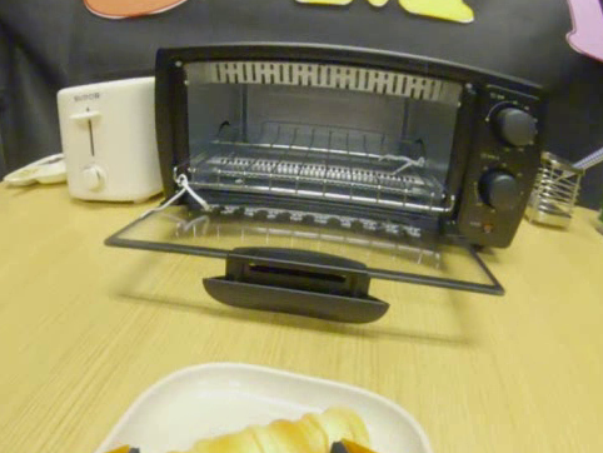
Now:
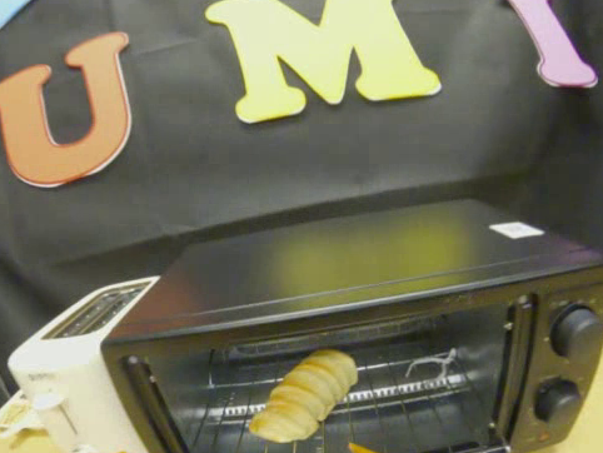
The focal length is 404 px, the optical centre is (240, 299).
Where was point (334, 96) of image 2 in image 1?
[378, 1]
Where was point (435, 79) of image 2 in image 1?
[470, 13]
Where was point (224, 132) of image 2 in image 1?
[277, 4]
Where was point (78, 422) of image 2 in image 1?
[99, 141]
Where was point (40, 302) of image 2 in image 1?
hidden
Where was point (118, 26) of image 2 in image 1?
out of view
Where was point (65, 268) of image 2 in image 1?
hidden
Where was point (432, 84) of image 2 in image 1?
[465, 15]
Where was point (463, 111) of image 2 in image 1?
[486, 42]
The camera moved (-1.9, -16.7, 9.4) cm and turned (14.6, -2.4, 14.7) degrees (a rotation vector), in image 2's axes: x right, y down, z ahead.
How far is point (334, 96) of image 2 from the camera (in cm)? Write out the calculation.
Match in image 1: (378, 1)
Lens distortion: too large to triangulate
Estimated depth ≈ 53.4 cm
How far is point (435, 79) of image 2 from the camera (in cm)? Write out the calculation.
Match in image 1: (470, 13)
Lens distortion: too large to triangulate
Estimated depth ≈ 49.0 cm
